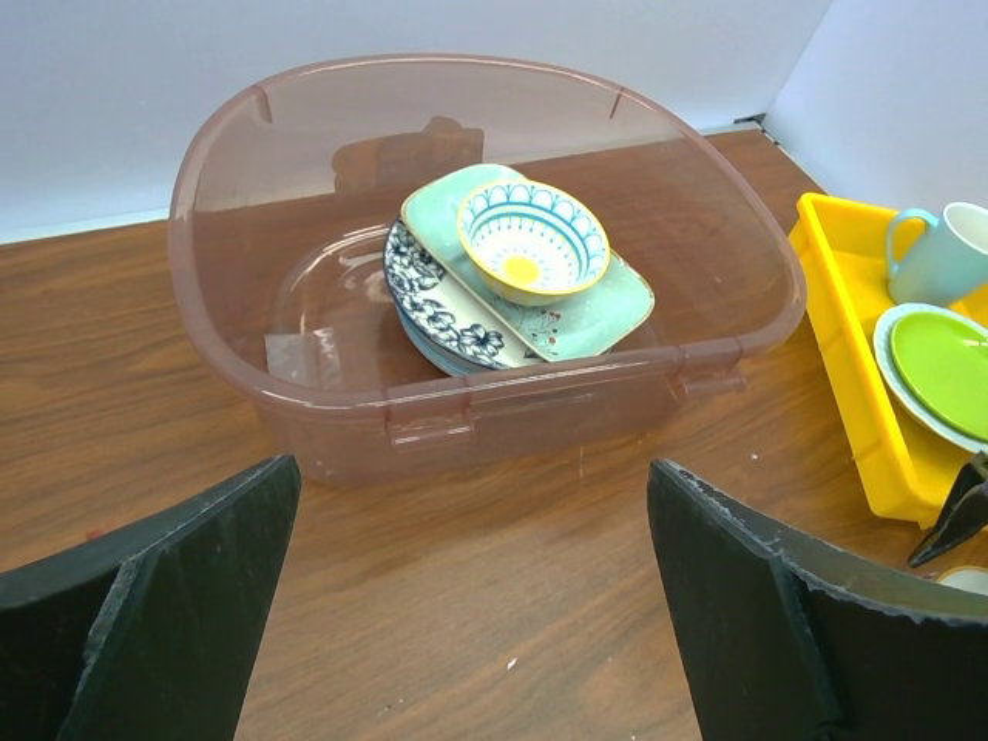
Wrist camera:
The blue-patterned plate at 437,304 within 600 mm of the fingers' ends?
(A) Yes
(B) No
A
Where does the small patterned bowl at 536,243 sit, left or right, with respect to the gripper?
(A) left
(B) right
B
In this picture, the plastic bin at 297,176 is left of the gripper or right?
(A) left
(B) right
A
In the approach direction, what's the distance between the fingertips and the small patterned bowl?
(A) 124 mm
(B) 589 mm
(C) 350 mm
(D) 208 mm
C
How far is the plastic bin at 297,176 beyond where the jaws currently end, along the gripper axis?
(A) 1884 mm
(B) 642 mm
(C) 375 mm
(D) 1100 mm
C
